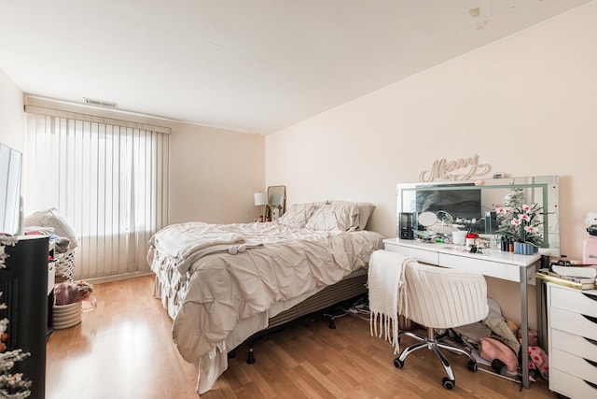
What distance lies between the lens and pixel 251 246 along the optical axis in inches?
77.9

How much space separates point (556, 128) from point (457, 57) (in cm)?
107

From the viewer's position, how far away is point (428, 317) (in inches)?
65.1

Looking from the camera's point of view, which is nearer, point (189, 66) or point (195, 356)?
point (195, 356)

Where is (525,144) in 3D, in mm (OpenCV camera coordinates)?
(1858, -450, 2043)

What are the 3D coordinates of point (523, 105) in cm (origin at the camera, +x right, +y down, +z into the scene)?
(185, -77, 205)

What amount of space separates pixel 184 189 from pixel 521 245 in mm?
4479

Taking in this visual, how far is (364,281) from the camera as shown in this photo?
2.89 m

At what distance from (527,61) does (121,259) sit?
209 inches

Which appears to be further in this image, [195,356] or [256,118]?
[256,118]

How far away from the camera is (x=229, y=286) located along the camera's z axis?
67.4 inches

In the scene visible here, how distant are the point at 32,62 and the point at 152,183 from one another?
195 centimetres

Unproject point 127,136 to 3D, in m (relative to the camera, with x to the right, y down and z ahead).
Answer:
(-2.64, -0.96, 3.86)

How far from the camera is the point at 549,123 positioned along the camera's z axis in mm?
1926

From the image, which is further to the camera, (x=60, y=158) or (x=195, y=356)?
(x=60, y=158)

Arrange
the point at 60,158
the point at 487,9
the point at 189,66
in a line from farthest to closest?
the point at 60,158 → the point at 189,66 → the point at 487,9

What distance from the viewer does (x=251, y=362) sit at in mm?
1882

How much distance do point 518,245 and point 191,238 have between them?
8.95ft

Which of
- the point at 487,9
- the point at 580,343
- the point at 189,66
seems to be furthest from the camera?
the point at 189,66

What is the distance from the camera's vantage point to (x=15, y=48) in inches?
87.4

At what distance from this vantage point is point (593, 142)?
1749 millimetres

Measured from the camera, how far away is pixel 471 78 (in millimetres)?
2336

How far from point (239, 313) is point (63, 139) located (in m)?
3.64
